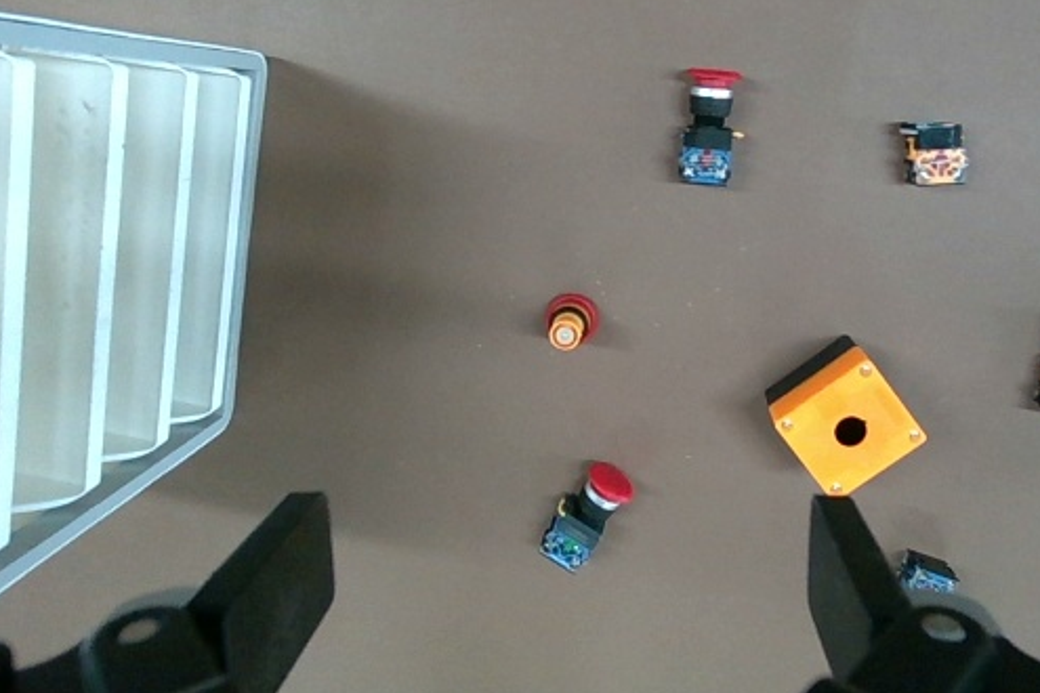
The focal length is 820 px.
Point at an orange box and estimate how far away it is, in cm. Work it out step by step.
Location: (845, 423)
Endpoints: (802, 364), (879, 471)
Size in pixels = √((879 - 802)² + (471 - 364)²) = 132 px
True size ≈ 9.1 cm
Distance from the camera = focal length × true size / size in pixels = 820 × 9.1 / 132 = 56.5 cm
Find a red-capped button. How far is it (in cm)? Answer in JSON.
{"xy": [612, 481], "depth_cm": 60.2}
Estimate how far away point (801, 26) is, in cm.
56.6
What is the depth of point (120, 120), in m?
0.44
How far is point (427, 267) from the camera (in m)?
0.60
